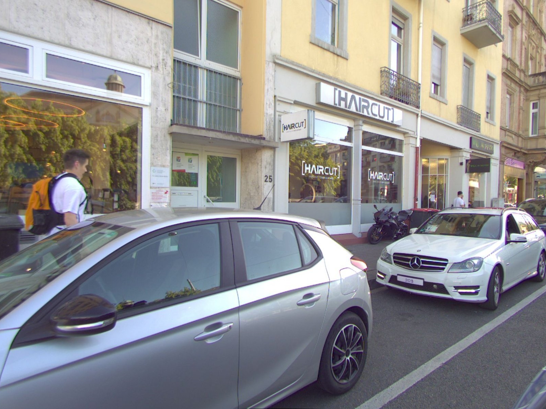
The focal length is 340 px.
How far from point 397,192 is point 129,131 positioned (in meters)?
9.09

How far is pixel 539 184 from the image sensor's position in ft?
83.2

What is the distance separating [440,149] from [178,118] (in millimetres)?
12373

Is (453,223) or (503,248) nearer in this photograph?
(503,248)

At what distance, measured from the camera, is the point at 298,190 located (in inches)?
714

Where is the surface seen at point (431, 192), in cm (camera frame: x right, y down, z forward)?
(820, -60, 1734)

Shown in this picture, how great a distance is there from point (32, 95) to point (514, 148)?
73.8ft

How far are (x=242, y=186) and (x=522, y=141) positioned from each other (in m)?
19.9

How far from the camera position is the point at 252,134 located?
7239mm

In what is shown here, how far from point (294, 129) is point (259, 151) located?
934 mm

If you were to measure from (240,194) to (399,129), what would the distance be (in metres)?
6.59

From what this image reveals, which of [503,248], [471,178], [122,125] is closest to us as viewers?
[503,248]

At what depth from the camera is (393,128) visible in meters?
11.4

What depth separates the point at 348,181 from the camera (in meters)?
10.2

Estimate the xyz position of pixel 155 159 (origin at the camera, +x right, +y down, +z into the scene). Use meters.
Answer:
(-2.13, -0.79, 6.15)

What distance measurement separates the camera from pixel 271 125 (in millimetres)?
7798

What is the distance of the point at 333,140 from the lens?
949 centimetres

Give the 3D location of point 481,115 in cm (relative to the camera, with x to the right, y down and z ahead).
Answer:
(977, -403, 1563)

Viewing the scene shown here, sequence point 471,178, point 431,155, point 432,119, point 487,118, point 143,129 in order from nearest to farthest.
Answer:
point 143,129
point 432,119
point 431,155
point 487,118
point 471,178

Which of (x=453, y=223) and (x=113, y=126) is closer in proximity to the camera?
(x=453, y=223)

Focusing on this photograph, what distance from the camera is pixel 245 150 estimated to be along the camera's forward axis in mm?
8205

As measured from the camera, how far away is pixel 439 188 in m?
17.0
